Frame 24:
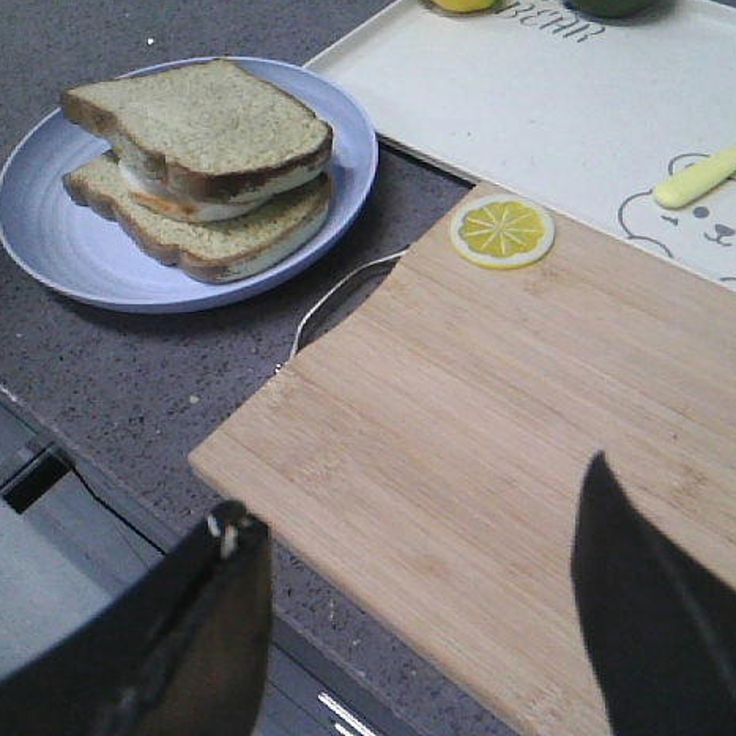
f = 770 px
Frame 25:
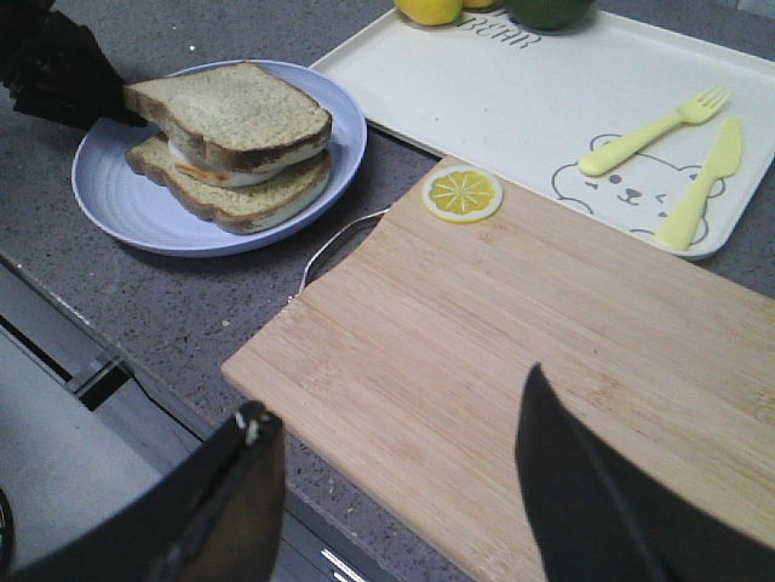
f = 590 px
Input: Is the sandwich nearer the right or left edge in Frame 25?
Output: left
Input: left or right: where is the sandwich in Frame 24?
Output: left
